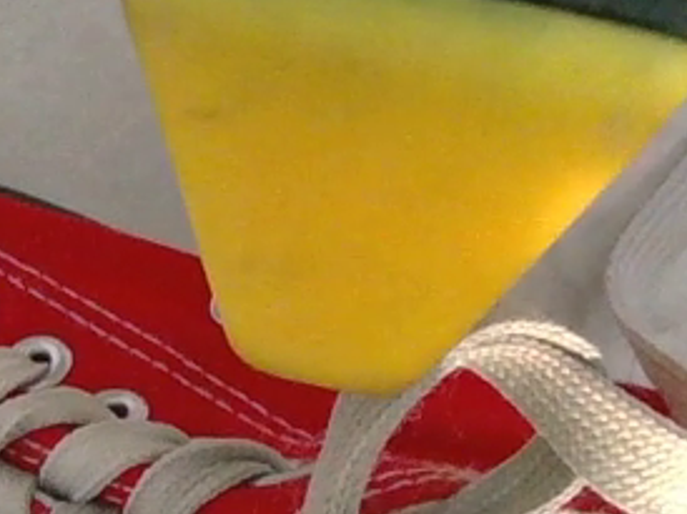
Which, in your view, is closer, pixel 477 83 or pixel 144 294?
pixel 477 83

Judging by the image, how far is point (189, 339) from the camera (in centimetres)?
14.0

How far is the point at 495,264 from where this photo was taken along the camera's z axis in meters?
0.068

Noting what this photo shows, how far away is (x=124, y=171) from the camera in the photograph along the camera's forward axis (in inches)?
7.54

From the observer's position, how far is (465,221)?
0.066 meters

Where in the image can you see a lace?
[379,442]

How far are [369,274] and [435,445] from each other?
55 mm

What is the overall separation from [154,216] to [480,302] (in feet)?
0.415

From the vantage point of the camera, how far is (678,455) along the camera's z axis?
0.316ft

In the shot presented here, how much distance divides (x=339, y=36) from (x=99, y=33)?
0.156 metres

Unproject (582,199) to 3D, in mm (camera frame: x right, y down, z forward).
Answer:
(15, -4, 63)

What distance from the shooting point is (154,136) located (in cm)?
19.4

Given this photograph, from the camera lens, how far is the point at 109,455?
0.120 m

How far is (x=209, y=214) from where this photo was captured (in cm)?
6.9

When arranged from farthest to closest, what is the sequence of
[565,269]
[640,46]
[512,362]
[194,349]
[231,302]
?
[565,269] → [194,349] → [512,362] → [231,302] → [640,46]

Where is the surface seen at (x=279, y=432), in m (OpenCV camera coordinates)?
(-0.008, 0.023, 0.130)

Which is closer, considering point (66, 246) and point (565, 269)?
point (66, 246)

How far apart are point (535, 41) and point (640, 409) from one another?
5.3cm
